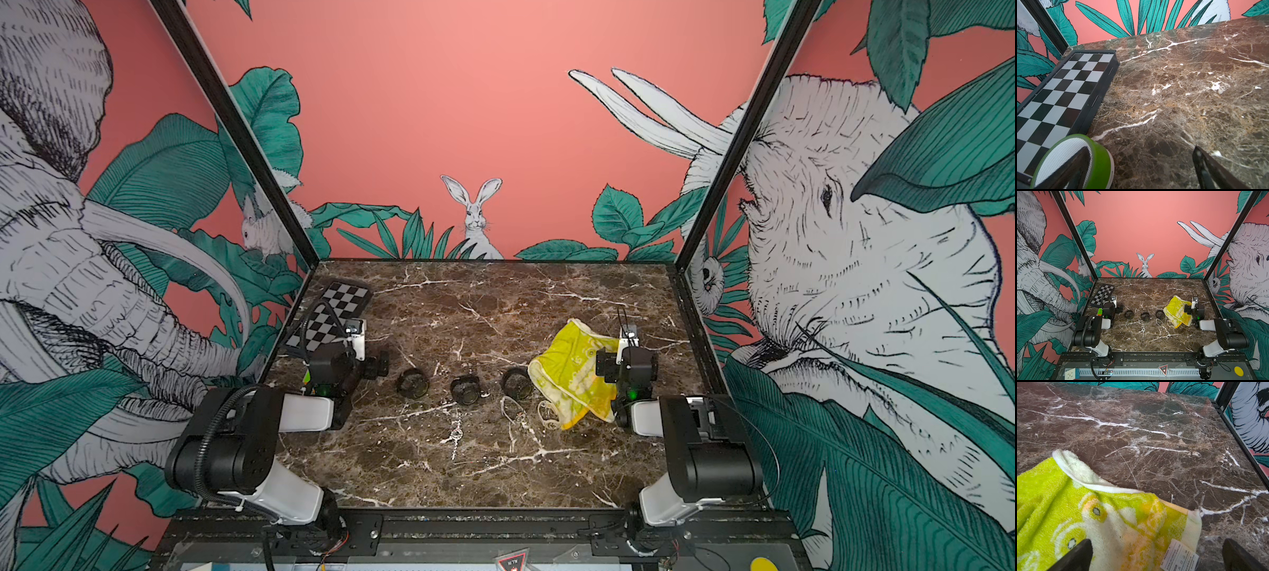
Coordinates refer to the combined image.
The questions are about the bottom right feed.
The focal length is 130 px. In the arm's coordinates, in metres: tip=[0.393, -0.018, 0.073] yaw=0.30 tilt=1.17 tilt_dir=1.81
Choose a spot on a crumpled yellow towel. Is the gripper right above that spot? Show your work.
Crumpled yellow towel: pixel (1052, 516)
Going straight down, the gripper lands at: (1149, 557)
Gap right in the picture ~ -0.111 m
Gap up in the picture ~ 0.034 m
Picture right, in the arm's axes = (cos(yaw), sin(yaw)) = (cos(0.30), sin(0.30)) = (0.955, 0.296)
Picture up, in the arm's axes = (-sin(yaw), cos(yaw)) = (-0.296, 0.955)
Move = gap right * picture right + gap up * picture up = -0.111 * (0.955, 0.296) + 0.034 * (-0.296, 0.955) = (-0.116, 0.000) m
New position = tip + move = (0.393, -0.018) + (-0.116, 0.000) = (0.277, -0.018) m
Distance to move = sqrt((-0.116)**2 + 0.000**2) = 0.116 m
Lined up (within 0.02 m)? 0.116 >= 0.02, so no
